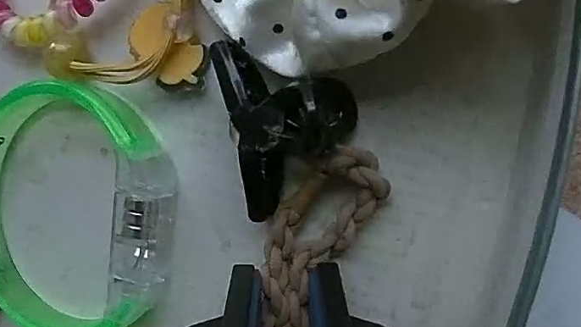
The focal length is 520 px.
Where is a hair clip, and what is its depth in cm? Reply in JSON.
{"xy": [304, 118], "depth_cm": 11.8}
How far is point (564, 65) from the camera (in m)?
0.09
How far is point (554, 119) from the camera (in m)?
0.09
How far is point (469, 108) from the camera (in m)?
0.12
